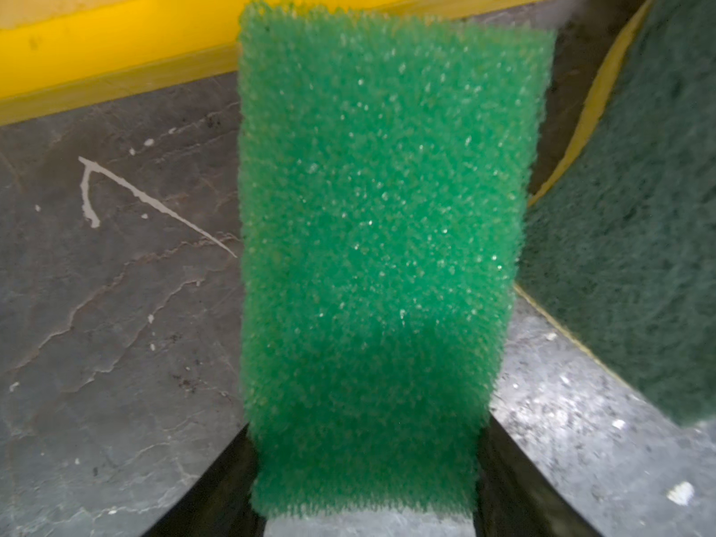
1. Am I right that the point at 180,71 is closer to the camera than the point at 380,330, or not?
No
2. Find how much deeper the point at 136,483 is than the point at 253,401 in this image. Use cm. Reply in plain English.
The depth of the point at 136,483 exceeds that of the point at 253,401 by 4.4 cm.
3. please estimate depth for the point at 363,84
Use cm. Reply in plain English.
Seen from the camera, the point at 363,84 lies at a depth of 6.3 cm.
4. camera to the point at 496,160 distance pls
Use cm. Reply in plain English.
In this image, the depth of the point at 496,160 is roughly 6.6 cm.
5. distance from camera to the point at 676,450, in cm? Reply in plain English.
From where the picture was taken, the point at 676,450 is about 9.2 cm away.
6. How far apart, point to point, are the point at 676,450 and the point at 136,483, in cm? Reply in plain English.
The point at 136,483 lies at a distance from the point at 676,450 of about 18.6 cm.
